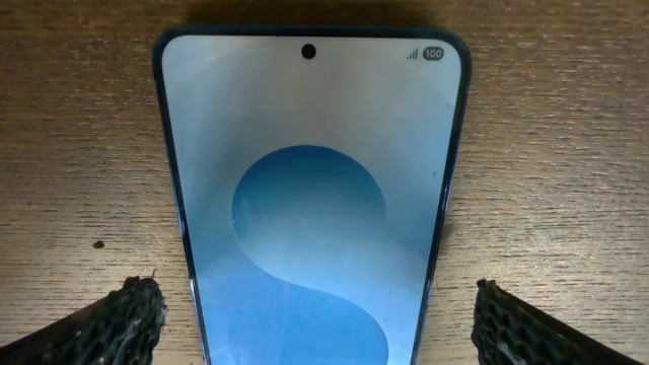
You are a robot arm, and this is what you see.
Prompt: Within 3 centimeters, is the end effector aimed at the phone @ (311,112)? (yes/no)
Response: no

Prompt: what's the forward distance to the phone from the fingertips along the gripper's axis
Reply in plain English.
Response: 1.2 centimeters ahead.

